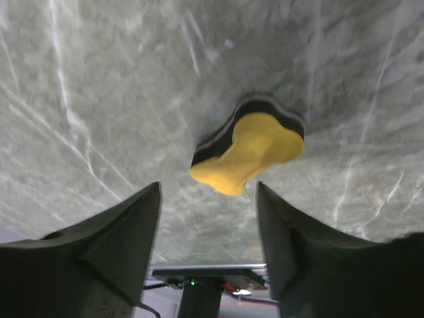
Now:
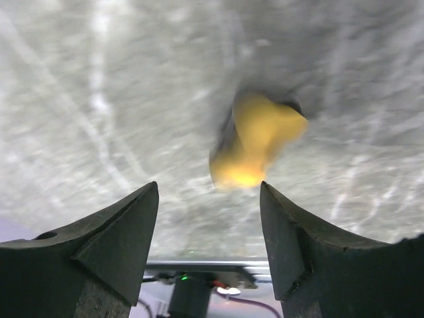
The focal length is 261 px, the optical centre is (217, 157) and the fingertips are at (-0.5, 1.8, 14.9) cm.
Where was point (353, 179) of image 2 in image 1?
[351, 180]
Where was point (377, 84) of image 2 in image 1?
[363, 79]
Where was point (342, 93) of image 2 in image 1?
[325, 92]
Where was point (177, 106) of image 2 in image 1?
[152, 117]
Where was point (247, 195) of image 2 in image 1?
[241, 202]
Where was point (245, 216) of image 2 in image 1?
[243, 222]
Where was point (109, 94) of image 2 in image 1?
[81, 111]
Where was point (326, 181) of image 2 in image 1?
[323, 184]
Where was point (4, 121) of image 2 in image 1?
out of view
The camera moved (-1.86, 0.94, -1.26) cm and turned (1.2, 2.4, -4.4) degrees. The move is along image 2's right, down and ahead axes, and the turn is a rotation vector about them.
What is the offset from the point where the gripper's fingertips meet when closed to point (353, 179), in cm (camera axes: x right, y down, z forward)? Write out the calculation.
In image 1: (351, 180)
Lens distortion: small
With the camera's turn undone = (351, 180) rotated by (-1.2, -2.4, 4.4) degrees = (335, 195)
Parallax in x = 335 − 353 = -18 px
Pixels from centre = 335 − 217 = 118 px
Depth = (focal length × move right − pixels from centre × move ahead) / parallax = (261 × (-1.86) − 118 × (-1.26)) / (-18) = (-485.46 − (-148.68)) / (-18) = -336.78 / (-18) = 18.7 cm
Right of the camera = (x − centre x) × depth / focal length = (353 − 217) × 18.7 / 261 = 9.7 cm
Down from the camera = (y − centre y) × depth / focal length = (179 − 157) × 18.7 / 261 = 1.6 cm
From the fingertips = (right, down, depth) − fingertips = (9.7, 1.6, 18.7) − (-0.5, 1.8, 14.9) = (10.2, -0.2, 3.8) cm
If I closed now, would that point be between the fingertips? no
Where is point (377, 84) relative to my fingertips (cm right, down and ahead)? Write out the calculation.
In image 1: (363, 79)
Lens distortion: small
With the camera's turn undone = (363, 79) rotated by (-1.2, -2.4, 4.4) degrees = (353, 97)
Parallax in x = 353 − 377 = -24 px
Pixels from centre = 353 − 217 = 136 px
Depth = (focal length × move right − pixels from centre × move ahead) / parallax = (261 × (-1.86) − 136 × (-1.26)) / (-24) = (-485.46 − (-171.36)) / (-24) = -314.1 / (-24) = 13.1 cm
Right of the camera ≈ 8.2 cm
Down from the camera ≈ -3.7 cm
From the fingertips = (right, down, depth) − fingertips = (8.2, -3.7, 13.1) − (-0.5, 1.8, 14.9) = (8.7, -5.5, -1.8) cm
If I closed now, would that point be between the fingertips? no
